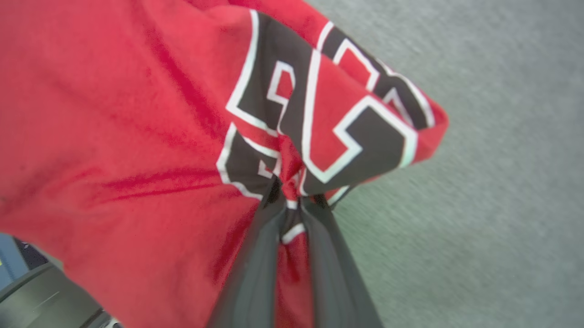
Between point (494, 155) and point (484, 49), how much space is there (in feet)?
0.155

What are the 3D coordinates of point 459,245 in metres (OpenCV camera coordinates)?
(0.081, 0.041, 0.106)

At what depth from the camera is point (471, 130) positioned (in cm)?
9.8

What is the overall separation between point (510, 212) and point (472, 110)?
0.178 feet

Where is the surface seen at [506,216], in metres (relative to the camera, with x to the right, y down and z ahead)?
(0.104, 0.027, 0.104)

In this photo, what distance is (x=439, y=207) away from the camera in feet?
0.337

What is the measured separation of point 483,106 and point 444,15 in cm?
4.3

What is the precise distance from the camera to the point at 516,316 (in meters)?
0.114

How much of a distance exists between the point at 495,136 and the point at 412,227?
0.056m

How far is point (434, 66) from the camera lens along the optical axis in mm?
95

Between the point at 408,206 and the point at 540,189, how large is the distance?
6.7 centimetres

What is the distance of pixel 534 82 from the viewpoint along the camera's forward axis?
0.318 ft

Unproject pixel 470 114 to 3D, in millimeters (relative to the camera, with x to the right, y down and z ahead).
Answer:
(80, -21, 97)

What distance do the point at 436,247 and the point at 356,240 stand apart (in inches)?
1.54

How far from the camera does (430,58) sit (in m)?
0.094

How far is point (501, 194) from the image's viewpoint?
0.102 metres

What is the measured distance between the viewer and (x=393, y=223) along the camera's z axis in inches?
4.11

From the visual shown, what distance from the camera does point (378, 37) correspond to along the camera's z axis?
93 millimetres
